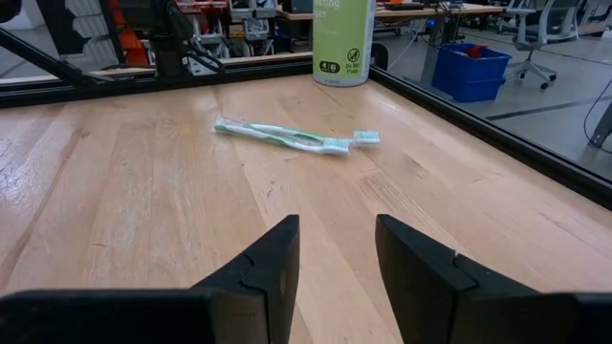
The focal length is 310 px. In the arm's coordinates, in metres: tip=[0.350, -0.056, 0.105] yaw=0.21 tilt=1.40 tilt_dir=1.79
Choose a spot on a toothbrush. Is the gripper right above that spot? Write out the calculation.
Toothbrush: pixel (337, 146)
Where the gripper would land: below the image
Error right in the image ≈ 0.022 m
Error up in the image ≈ 0.249 m
Image right, in the arm's axes = (cos(yaw), sin(yaw)) = (cos(0.21), sin(0.21)) = (0.978, 0.208)
Image up, in the arm's axes = (-sin(yaw), cos(yaw)) = (-0.208, 0.978)
Move = error right × image right + error up × image up = 0.022 × (0.978, 0.208) + 0.249 × (-0.208, 0.978) = (-0.030, 0.248) m
New position = tip + move = (0.350, -0.056) + (-0.030, 0.248) = (0.320, 0.192) m
Length of the move = √((-0.030)² + 0.248²) = 0.250 m
Lined up (within 0.02 m)? 0.250 ≥ 0.02, so no
